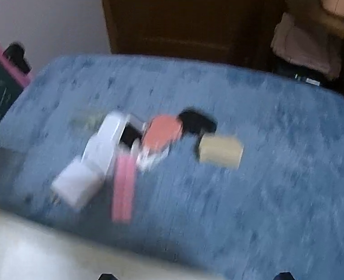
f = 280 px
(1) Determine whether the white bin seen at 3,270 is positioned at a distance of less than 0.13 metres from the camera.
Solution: No
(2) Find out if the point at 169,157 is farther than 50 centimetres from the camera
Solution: No
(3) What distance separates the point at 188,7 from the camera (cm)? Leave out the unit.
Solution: 130.8
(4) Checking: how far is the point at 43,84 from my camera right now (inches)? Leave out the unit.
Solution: 21.5
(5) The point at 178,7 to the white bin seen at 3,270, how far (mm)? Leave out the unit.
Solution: 1358
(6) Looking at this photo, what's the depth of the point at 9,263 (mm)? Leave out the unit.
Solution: 301
